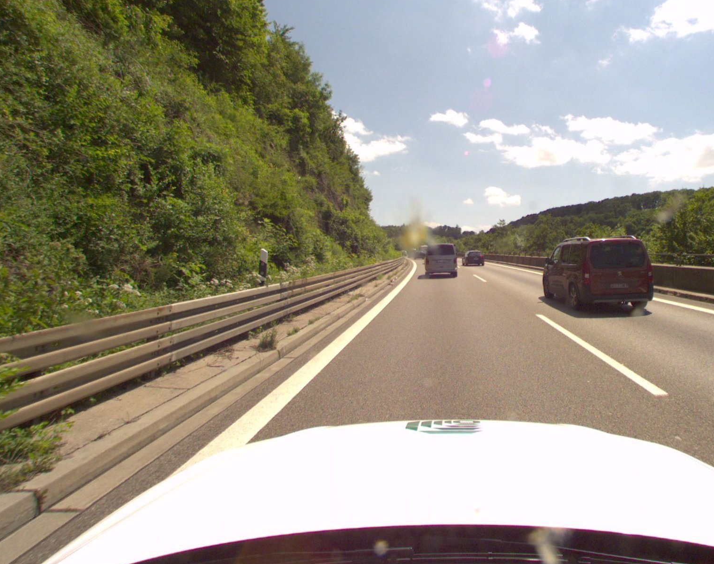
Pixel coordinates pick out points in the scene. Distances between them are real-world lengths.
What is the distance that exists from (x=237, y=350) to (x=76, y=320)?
8.76ft

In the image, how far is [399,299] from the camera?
14.7 m

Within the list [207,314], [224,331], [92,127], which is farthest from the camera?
[92,127]

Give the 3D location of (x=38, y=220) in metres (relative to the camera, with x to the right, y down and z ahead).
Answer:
(-4.41, -0.90, 7.36)

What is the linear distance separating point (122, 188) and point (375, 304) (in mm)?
6855

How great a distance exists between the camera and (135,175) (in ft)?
36.2

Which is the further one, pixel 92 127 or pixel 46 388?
pixel 92 127

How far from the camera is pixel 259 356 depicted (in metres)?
6.76

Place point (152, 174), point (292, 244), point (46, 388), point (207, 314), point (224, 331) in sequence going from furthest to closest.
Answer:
point (292, 244)
point (152, 174)
point (224, 331)
point (207, 314)
point (46, 388)

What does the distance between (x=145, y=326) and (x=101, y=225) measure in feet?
12.7

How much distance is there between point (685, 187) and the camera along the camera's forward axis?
958 inches

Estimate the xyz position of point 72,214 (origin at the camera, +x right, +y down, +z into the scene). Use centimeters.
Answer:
(-430, -108, 794)

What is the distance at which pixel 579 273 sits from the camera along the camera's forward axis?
981cm

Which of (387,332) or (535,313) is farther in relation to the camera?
(535,313)

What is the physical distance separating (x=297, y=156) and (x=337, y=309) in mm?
28057

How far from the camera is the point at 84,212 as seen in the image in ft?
26.9

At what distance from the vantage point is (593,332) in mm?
7752

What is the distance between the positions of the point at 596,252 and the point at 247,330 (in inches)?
292

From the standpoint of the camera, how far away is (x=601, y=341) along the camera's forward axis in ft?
23.0

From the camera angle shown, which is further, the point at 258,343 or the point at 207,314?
the point at 258,343

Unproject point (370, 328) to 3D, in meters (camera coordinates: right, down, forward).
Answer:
(0.35, 0.90, 9.30)

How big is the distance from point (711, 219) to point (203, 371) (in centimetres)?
2528

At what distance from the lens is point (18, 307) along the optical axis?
13.0 ft
